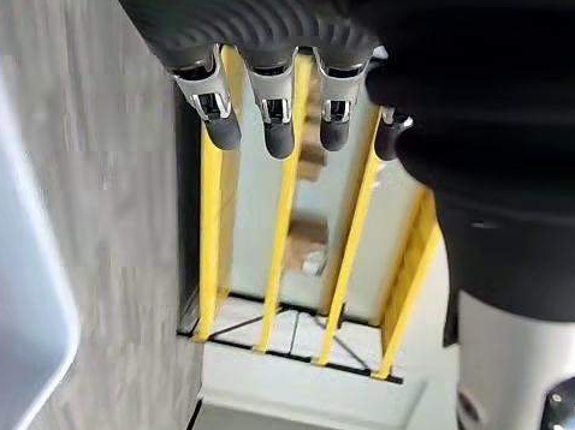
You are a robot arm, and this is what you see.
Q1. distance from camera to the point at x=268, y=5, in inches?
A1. That's 3.0 inches.

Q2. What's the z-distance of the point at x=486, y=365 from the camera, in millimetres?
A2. The point at x=486, y=365 sits about 70 millimetres away.

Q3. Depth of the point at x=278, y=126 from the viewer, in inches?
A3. I'd estimate 7.1 inches.

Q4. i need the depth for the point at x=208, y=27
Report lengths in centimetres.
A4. Somewhere near 8.7 centimetres.

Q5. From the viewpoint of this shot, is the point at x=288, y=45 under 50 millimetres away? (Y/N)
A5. N.

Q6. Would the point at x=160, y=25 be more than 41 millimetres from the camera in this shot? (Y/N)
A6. Y.

